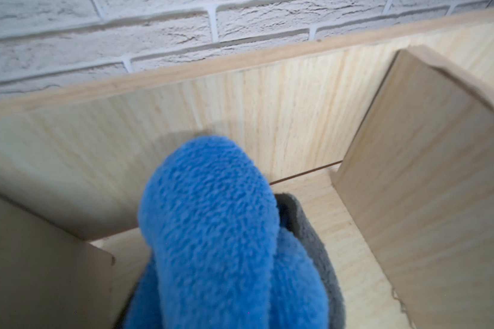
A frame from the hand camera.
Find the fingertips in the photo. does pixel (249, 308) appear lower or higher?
lower

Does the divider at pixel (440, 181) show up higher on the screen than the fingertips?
yes

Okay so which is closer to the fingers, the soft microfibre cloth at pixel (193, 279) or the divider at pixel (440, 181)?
the soft microfibre cloth

